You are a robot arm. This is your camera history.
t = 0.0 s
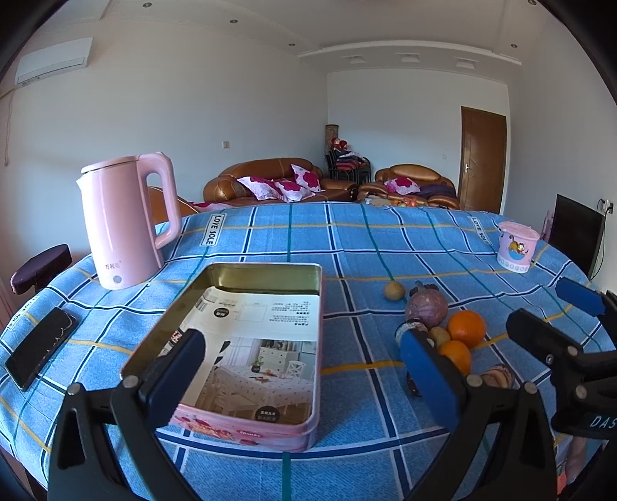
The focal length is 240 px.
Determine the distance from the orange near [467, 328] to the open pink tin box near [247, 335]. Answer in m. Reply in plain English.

Close to 0.23m.

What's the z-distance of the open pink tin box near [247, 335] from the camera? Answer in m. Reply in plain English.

0.24m.

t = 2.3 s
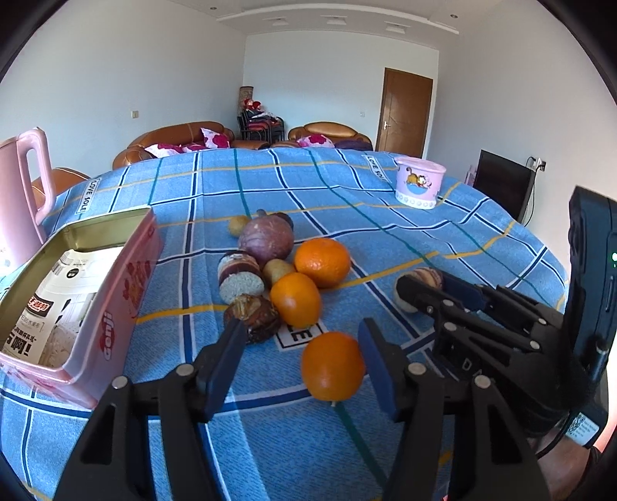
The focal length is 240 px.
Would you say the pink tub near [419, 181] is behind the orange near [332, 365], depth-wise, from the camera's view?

Yes

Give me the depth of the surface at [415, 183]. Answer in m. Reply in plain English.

The camera is 0.37m from the surface at [415, 183].

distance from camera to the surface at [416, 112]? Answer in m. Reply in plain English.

Its depth is about 3.14m.

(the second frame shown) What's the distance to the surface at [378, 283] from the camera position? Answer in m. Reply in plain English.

Around 0.21m.

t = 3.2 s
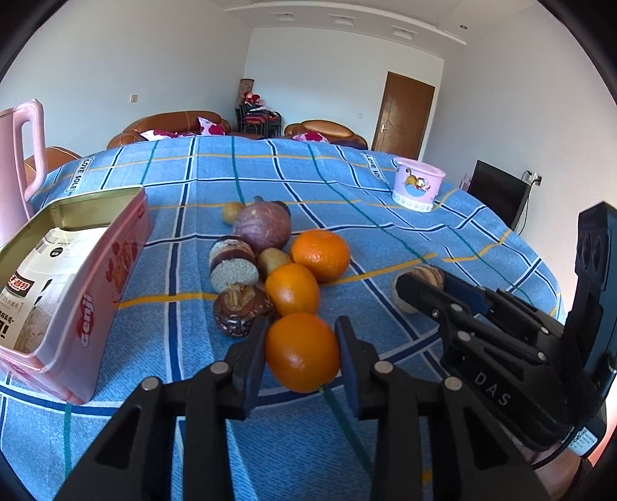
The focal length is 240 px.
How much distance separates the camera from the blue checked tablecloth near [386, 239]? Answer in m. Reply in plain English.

Estimated at 0.25m.

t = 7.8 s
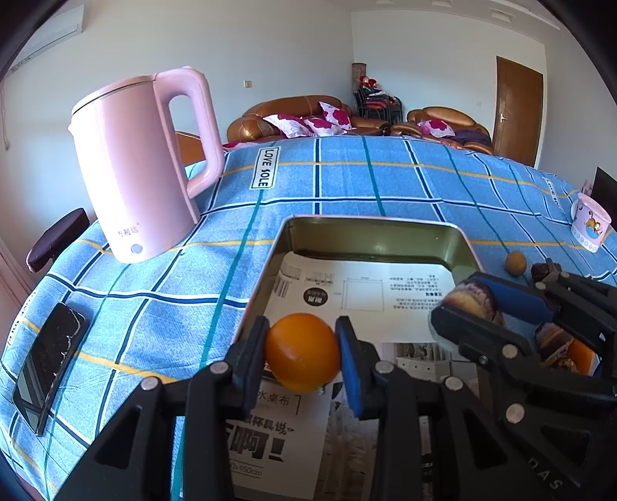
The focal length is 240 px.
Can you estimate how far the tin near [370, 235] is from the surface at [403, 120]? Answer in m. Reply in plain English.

~4.22m

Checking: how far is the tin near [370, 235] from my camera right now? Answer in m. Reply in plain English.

It's roughly 0.19m from the lens.

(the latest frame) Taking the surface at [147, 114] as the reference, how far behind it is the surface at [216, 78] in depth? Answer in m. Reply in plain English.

Roughly 1.55m.

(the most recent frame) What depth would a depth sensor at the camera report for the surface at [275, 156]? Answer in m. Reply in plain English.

Maybe 0.34m.

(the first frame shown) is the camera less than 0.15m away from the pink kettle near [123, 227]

No

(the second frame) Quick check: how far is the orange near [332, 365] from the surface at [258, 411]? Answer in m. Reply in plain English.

Around 0.05m, point to point.

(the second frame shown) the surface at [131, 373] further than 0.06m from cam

Yes

